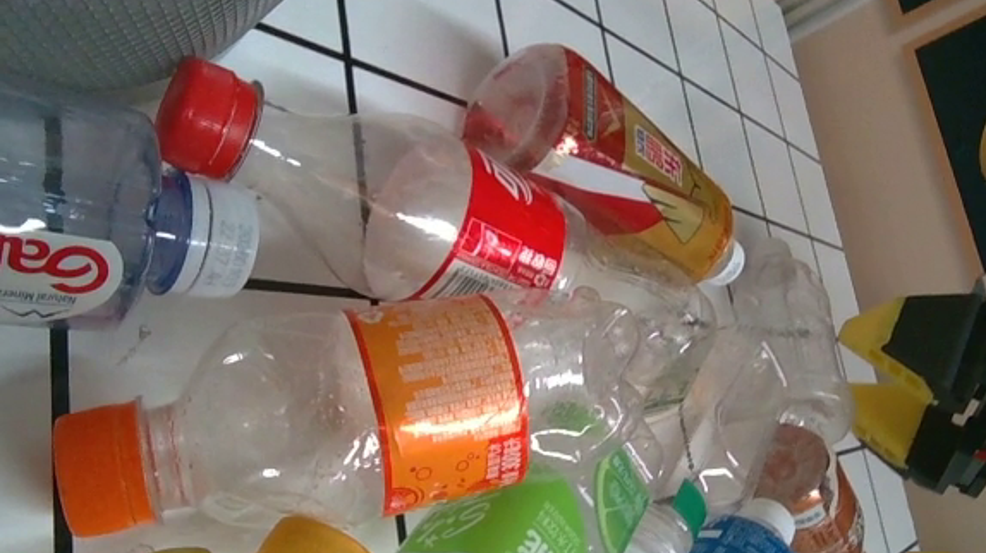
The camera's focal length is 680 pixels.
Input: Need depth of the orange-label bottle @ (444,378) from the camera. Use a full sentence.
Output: The orange-label bottle @ (444,378) is at a depth of 17.8 centimetres.
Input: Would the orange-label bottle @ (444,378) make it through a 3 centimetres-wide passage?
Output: Nope
